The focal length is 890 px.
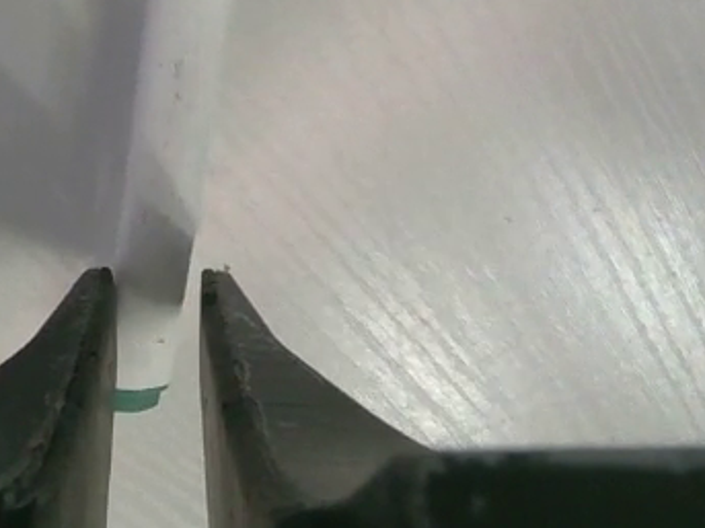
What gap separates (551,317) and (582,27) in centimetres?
6.3

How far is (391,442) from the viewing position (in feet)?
0.280

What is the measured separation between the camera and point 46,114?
136 millimetres

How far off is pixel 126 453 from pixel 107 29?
90 millimetres

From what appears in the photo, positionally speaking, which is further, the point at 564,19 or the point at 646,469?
the point at 564,19

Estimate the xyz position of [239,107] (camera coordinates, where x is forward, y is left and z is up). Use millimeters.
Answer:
(147, 19, 26)

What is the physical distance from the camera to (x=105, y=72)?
136mm

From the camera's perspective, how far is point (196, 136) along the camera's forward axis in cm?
13.4

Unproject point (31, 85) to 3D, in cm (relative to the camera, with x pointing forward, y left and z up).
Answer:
(13.2, 5.1, 2.8)

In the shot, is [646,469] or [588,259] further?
[588,259]

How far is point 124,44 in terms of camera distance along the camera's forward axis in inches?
5.29

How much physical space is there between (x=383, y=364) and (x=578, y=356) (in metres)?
0.045

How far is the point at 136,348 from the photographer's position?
0.150 m

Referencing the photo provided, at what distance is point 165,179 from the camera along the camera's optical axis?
135 millimetres

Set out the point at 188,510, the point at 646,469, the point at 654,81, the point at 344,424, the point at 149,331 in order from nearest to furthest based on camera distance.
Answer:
1. the point at 646,469
2. the point at 344,424
3. the point at 149,331
4. the point at 654,81
5. the point at 188,510

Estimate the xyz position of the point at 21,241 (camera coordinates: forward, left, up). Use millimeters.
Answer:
(146, 57, 4)

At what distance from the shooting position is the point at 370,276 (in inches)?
6.92

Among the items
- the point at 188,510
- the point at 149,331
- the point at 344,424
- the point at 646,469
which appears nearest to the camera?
the point at 646,469

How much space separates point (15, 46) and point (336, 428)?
82 mm

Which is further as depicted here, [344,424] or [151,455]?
[151,455]

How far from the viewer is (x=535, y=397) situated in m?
0.209

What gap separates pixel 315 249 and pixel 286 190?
0.048ft
